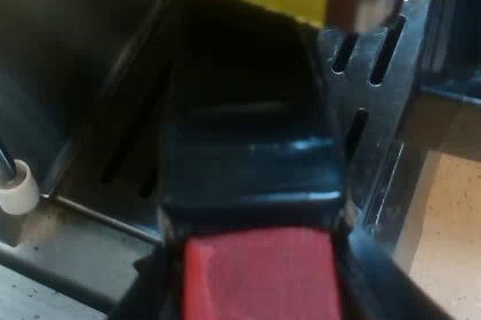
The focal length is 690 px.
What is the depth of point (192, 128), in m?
0.106
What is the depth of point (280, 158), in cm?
10.3
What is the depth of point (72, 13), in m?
0.246
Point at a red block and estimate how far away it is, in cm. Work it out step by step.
Position in the image: (262, 313)
Endpoints: (184, 303), (339, 303)
Size in pixels = 339 - 184 = 155 px
Real size ≈ 2.2 cm
Depth = focal length × real size / size in pixels = 690 × 2.2 / 155 = 9.8 cm
